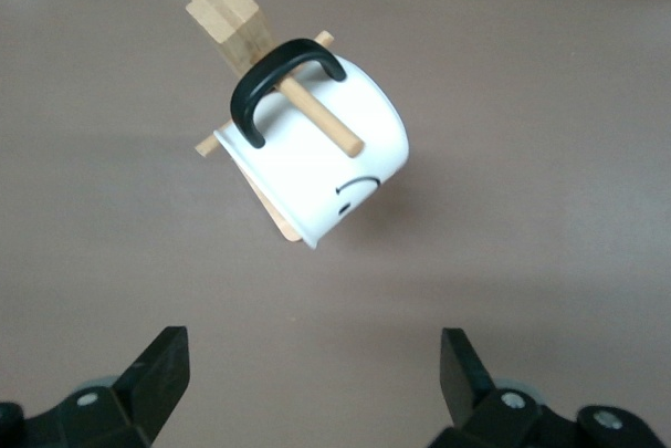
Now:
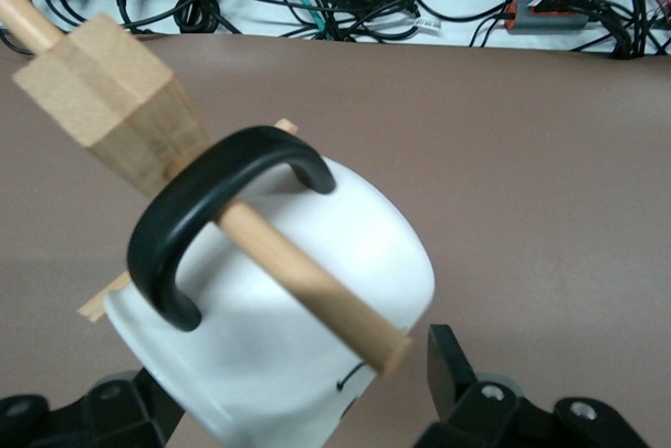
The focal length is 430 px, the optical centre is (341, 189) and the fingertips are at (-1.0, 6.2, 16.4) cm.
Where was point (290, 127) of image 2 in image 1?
[327, 38]
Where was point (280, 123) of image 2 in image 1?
[320, 35]
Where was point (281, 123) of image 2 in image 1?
[321, 35]
